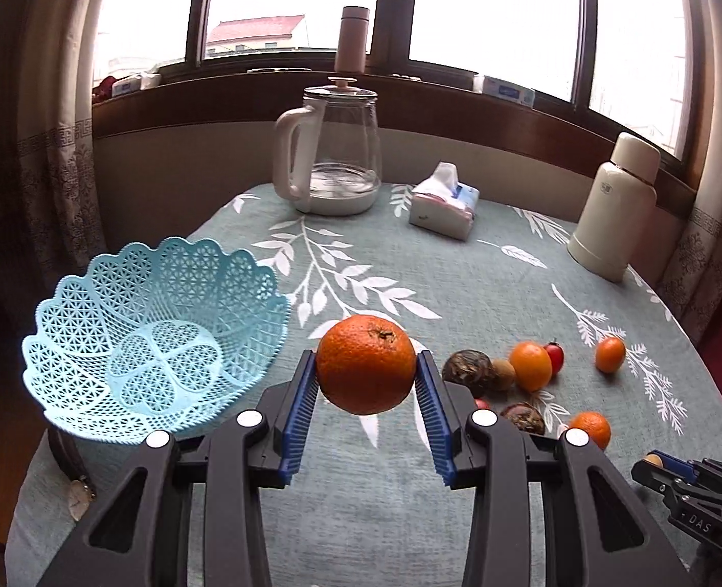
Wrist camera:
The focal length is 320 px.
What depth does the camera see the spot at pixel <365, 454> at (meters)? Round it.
Around 0.19 meters
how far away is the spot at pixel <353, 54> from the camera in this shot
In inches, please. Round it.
Around 20 inches
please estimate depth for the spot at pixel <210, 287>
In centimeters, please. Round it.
Around 27 centimeters
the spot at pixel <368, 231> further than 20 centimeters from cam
Yes
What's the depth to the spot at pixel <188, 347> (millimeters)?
Around 231 millimeters
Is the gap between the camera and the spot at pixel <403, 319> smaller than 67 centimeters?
Yes
